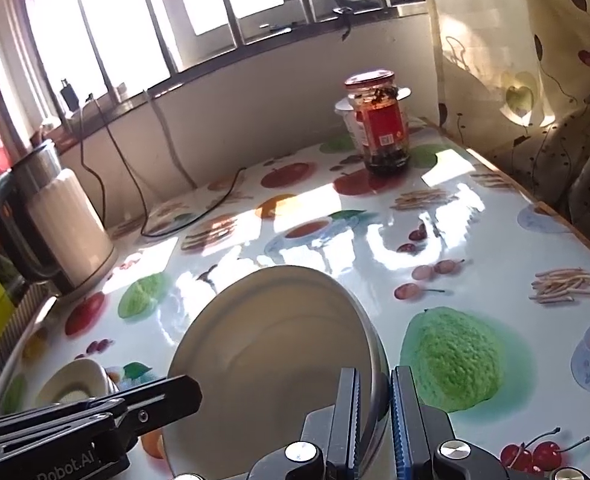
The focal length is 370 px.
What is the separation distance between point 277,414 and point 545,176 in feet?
1.75

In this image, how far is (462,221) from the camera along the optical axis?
0.34 meters

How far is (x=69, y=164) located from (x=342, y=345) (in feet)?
2.61

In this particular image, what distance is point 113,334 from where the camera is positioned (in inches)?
15.78

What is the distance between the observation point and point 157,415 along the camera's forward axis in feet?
0.44

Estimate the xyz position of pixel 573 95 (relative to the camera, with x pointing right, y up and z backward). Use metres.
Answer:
(0.415, 0.245, -0.429)

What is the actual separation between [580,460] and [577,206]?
45.2 centimetres

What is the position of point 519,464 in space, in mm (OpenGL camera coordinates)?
(119, -123, -148)

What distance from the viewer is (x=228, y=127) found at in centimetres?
70.2

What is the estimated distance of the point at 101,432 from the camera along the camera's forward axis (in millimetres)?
91

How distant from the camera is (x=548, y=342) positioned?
0.20m

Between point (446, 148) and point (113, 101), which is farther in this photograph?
point (113, 101)

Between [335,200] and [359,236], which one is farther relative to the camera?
[335,200]

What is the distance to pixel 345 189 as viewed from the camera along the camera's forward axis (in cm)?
48.7

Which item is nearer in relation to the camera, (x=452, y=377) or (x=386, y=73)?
(x=452, y=377)

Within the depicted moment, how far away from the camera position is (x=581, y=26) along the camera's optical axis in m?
0.39

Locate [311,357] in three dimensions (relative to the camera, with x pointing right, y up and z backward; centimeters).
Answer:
(0.6, -5.1, -15.7)

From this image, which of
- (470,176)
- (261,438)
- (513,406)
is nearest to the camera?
(261,438)

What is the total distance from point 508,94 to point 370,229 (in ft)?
1.09

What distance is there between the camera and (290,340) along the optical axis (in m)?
0.16

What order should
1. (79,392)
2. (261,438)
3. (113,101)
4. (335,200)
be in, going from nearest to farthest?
(261,438), (79,392), (335,200), (113,101)

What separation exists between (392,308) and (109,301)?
0.39 m

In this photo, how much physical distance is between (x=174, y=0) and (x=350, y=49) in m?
0.39
